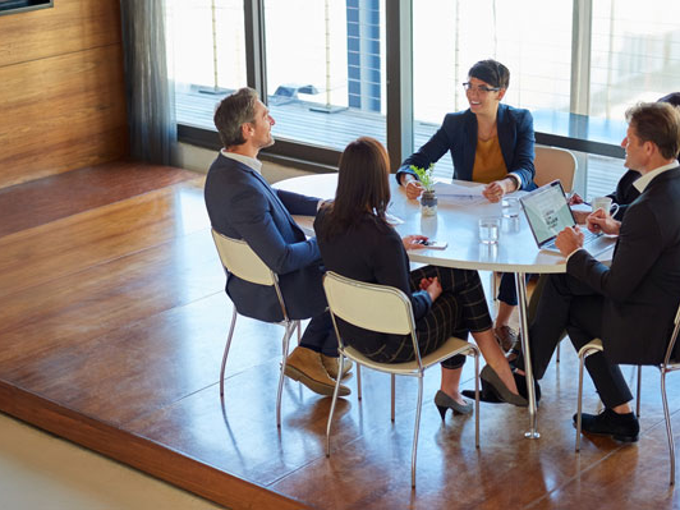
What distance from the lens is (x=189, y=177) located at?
25.2 feet

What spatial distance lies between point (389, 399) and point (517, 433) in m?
0.54

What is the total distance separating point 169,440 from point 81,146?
4229 millimetres

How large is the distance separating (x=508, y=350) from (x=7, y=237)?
3156 mm

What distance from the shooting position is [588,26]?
5.72 meters

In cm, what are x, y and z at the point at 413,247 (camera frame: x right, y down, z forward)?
(25, -3, 395)

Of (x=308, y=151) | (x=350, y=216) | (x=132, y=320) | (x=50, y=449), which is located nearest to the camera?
(x=350, y=216)

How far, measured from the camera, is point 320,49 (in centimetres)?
711

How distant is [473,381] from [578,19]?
216 cm

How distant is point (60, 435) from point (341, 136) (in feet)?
10.8

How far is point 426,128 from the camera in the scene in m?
6.72

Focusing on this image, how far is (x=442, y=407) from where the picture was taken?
422 cm

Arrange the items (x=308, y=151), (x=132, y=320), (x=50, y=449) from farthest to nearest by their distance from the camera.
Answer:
1. (x=308, y=151)
2. (x=132, y=320)
3. (x=50, y=449)

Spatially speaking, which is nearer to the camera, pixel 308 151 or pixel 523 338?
pixel 523 338

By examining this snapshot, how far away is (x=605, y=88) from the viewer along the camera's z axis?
5751 millimetres

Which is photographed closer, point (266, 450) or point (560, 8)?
point (266, 450)

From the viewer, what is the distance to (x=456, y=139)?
4997mm

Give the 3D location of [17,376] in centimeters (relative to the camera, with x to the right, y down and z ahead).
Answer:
(-133, 50, 467)

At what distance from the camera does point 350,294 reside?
365 centimetres

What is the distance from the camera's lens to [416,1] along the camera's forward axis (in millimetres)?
6484

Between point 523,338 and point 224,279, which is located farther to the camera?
point 224,279

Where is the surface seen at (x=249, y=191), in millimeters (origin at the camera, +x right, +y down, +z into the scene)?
(-321, -228, 4090)

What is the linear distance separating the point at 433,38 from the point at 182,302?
7.10 ft
